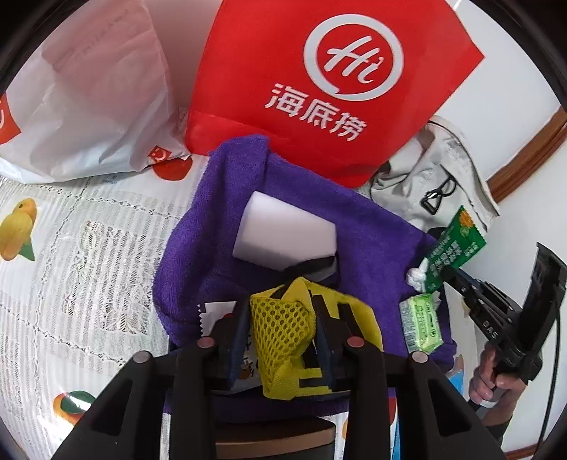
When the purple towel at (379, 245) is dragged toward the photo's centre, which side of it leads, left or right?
left

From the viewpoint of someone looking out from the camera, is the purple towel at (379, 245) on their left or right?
right

